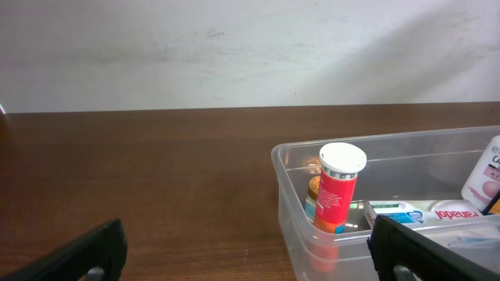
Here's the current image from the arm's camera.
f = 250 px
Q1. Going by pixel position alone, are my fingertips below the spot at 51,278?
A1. No.

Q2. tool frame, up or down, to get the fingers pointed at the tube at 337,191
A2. down

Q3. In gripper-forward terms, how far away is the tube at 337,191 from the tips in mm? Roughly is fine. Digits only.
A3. 87

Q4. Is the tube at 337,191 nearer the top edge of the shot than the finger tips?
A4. Yes.

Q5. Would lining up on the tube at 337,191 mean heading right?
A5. Yes.

